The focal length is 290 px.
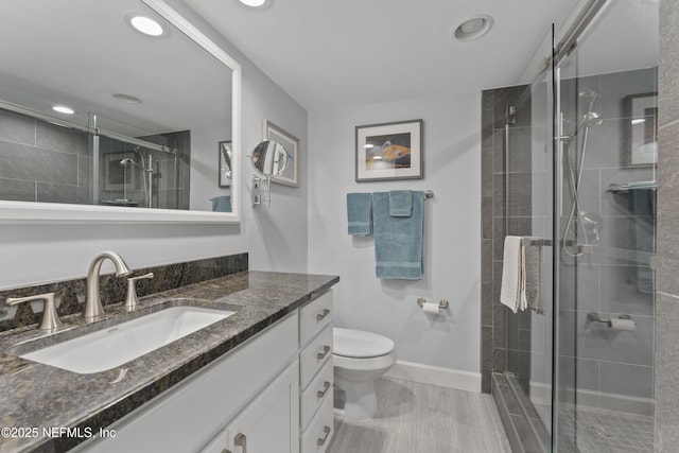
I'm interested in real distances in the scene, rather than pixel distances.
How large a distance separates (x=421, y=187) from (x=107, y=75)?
187 centimetres

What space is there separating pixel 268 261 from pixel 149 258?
2.69ft

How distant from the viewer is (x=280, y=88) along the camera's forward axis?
6.67 ft

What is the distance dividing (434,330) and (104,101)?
226 centimetres

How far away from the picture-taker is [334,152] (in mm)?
2387

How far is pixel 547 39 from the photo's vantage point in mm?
1487

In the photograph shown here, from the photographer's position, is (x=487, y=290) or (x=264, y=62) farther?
(x=487, y=290)

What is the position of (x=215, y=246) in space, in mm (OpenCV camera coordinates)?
(-623, 102, 1454)

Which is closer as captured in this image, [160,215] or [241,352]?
[241,352]

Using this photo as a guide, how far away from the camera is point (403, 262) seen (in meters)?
2.12

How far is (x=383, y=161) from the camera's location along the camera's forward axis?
7.36 ft

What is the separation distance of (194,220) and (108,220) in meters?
0.35

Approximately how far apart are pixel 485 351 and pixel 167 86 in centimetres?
243

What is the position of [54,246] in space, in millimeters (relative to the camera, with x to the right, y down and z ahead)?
(-848, 60, 859)

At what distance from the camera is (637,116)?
1082 mm

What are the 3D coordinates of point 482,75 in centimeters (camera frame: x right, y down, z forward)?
(92, -98, 187)

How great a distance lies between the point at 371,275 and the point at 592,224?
4.57 ft

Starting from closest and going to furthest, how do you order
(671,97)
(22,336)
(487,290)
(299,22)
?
(671,97), (22,336), (299,22), (487,290)

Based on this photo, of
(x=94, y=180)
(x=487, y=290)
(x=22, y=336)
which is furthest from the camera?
(x=487, y=290)

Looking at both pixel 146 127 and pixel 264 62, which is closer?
pixel 146 127

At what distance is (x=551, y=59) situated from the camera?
1457 mm

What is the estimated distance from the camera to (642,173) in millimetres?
1062

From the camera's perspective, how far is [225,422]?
698 millimetres
